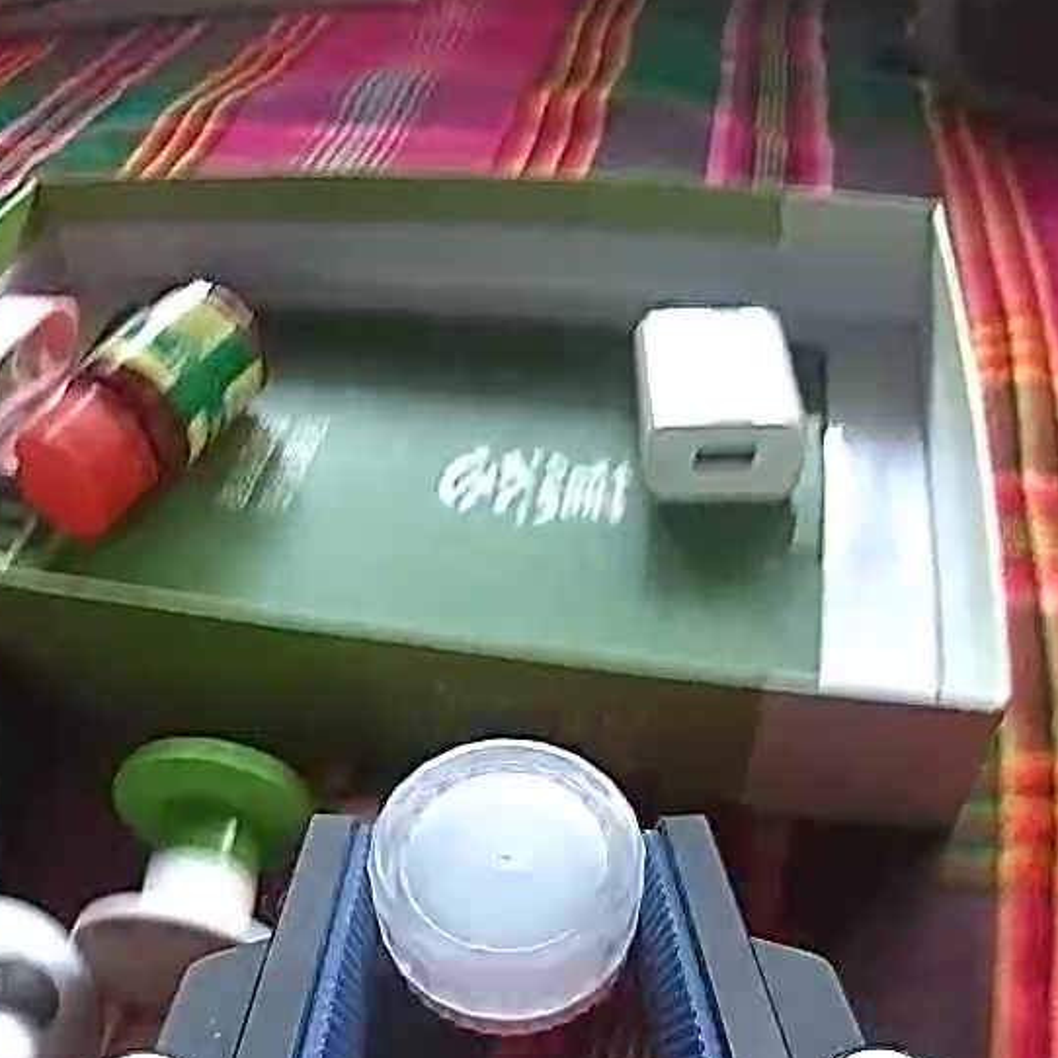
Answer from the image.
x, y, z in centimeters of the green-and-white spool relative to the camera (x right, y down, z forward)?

(-4.3, 4.1, 17.4)

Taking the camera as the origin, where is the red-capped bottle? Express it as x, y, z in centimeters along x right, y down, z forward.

(-7.3, -3.0, 23.9)

